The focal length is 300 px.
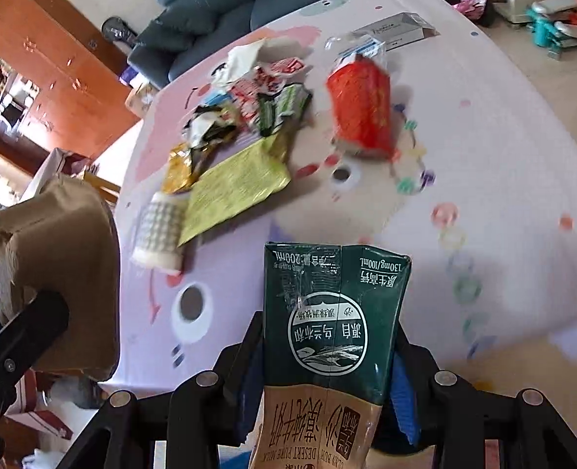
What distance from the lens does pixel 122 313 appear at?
0.37 m

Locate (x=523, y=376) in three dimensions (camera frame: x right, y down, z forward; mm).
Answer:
(155, 94, 139)

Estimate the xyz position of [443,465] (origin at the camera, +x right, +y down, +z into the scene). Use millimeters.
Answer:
(30, 47, 42)

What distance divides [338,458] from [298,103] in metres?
0.34

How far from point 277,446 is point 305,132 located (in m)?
0.30

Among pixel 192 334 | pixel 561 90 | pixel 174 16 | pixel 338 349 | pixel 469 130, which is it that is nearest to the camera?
pixel 338 349

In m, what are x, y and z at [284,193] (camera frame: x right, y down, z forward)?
(-0.005, -0.041, 0.300)

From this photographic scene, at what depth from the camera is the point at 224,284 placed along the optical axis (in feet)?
0.96

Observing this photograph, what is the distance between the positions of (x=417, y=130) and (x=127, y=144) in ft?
9.66

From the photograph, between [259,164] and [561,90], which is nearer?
[259,164]

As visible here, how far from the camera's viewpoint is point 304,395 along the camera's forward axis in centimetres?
9.2

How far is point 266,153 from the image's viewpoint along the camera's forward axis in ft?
0.97

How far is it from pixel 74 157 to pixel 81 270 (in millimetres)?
1501

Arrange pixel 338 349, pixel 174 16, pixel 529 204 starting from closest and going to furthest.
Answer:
pixel 338 349 → pixel 529 204 → pixel 174 16

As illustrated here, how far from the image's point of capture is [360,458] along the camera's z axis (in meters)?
0.08

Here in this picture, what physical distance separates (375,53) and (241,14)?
1.79m

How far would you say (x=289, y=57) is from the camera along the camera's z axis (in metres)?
0.38

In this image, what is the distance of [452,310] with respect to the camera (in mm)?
184

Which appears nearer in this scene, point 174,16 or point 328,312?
point 328,312

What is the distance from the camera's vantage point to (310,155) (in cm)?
30.5

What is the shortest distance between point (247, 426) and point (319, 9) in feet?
2.10

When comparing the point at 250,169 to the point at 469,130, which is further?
the point at 250,169

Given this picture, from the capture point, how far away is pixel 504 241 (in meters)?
0.18
